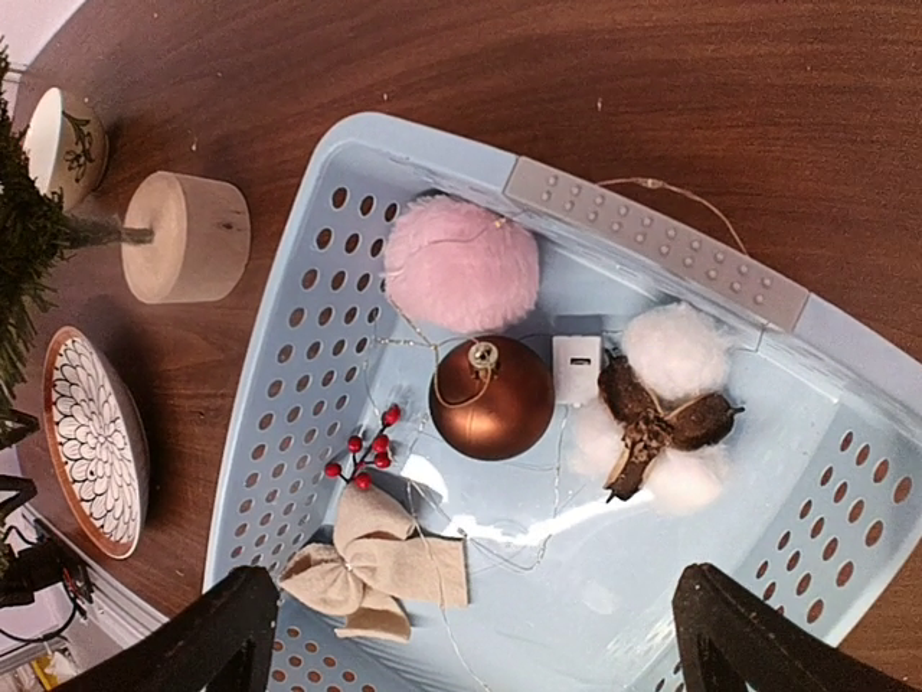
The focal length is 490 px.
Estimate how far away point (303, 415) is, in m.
0.197
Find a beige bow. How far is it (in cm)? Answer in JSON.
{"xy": [378, 568], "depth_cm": 23.1}
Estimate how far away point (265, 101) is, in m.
0.253
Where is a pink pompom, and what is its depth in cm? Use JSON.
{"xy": [461, 263], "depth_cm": 16.5}
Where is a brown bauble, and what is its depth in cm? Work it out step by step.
Pixel: (493, 398)
Edges: (428, 397), (553, 397)
Size in the image = 553 - 428 = 125 px
Actual size ≈ 4.6 cm
Depth = focal length × actual size / size in the image = 490 × 4.6 / 125 = 18.0 cm
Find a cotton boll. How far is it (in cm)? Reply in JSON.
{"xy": [656, 411], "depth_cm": 16.7}
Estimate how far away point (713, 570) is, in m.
0.085
